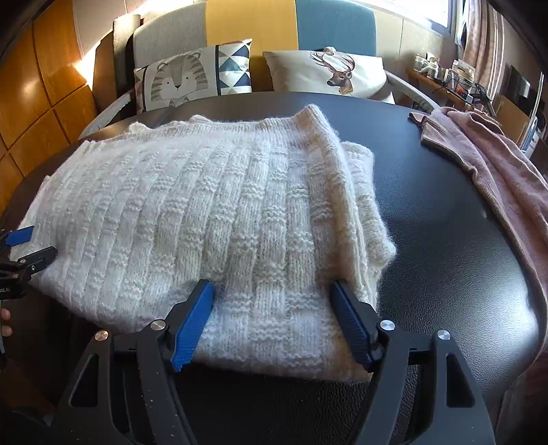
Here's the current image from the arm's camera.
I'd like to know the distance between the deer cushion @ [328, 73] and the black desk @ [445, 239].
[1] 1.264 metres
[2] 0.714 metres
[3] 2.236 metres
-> 2
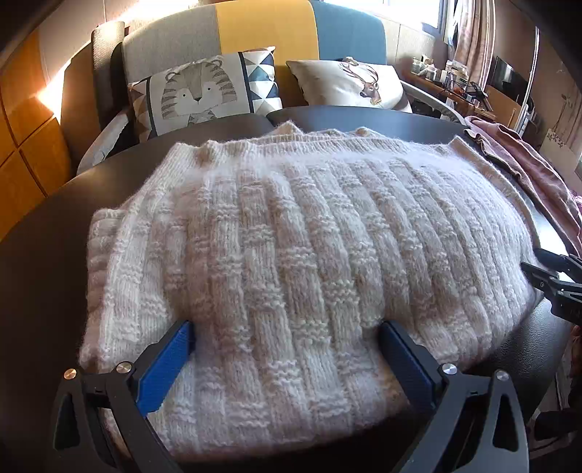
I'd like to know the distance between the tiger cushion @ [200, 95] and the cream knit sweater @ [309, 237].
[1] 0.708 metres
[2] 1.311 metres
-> 1
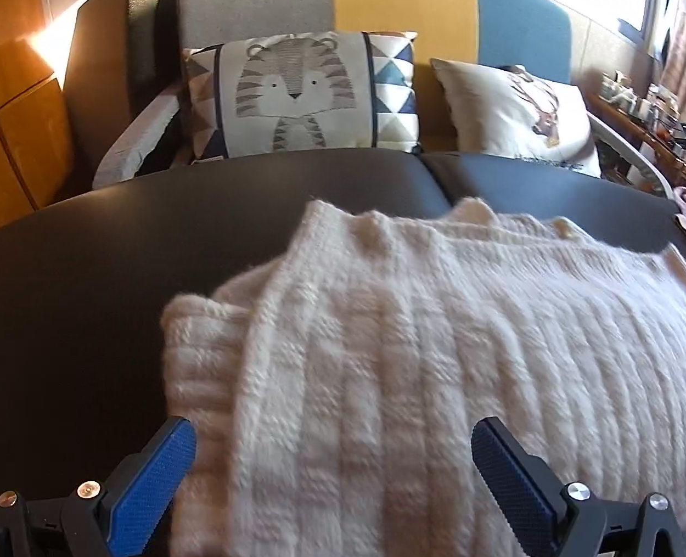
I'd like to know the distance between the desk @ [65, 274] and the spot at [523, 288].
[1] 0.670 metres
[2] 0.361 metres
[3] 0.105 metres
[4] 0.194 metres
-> 2
